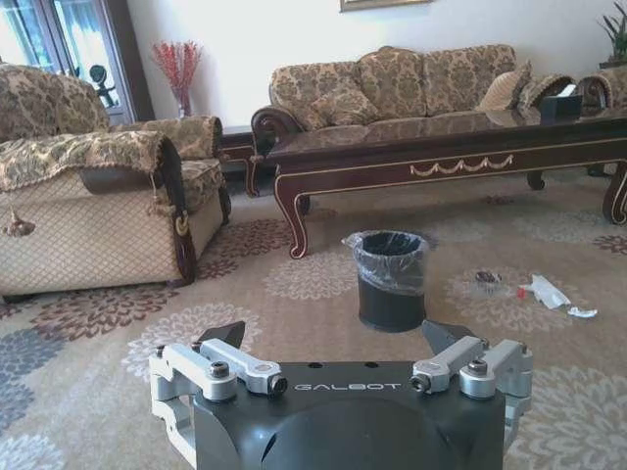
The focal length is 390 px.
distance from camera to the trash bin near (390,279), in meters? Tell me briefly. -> The trash bin near (390,279) appears at a camera distance of 1.16 m.
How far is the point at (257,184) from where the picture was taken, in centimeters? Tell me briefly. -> Measured from the camera, the point at (257,184) is 332 cm away.
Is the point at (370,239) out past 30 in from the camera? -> yes
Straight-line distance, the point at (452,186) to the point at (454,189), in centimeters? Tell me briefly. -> Straight-line distance, the point at (452,186) to the point at (454,189): 4 cm.
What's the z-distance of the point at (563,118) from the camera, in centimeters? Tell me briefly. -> The distance between the lens and the point at (563,118) is 170 cm.
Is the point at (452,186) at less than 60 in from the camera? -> no
